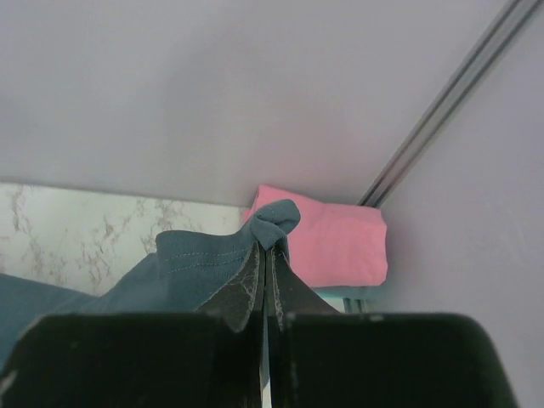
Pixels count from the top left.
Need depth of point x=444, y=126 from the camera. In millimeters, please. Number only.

518

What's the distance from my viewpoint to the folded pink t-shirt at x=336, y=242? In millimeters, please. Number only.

579

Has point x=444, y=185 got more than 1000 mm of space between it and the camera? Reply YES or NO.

NO.

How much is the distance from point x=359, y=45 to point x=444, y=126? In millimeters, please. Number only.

194

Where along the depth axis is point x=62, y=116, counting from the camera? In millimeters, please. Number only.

510

